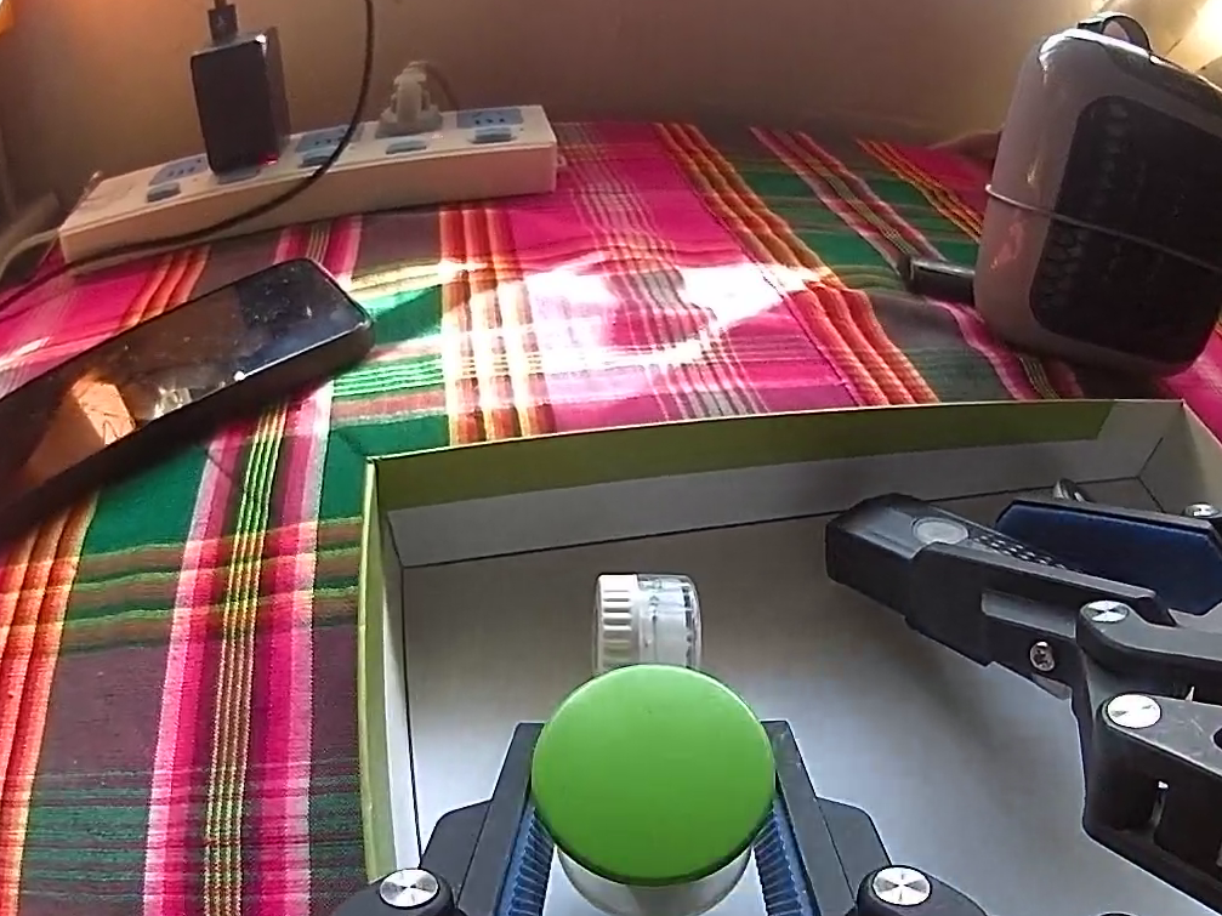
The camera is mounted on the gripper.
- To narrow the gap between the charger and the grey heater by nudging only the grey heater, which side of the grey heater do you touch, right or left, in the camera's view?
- Right.
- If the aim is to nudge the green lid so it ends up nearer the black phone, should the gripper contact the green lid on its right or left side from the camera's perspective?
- Right.
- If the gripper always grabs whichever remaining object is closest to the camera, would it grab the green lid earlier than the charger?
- Yes.
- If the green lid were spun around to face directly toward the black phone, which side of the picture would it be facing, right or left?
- Left.
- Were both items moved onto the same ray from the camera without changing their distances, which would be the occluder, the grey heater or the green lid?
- The green lid.
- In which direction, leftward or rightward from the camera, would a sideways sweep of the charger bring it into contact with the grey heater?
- Rightward.
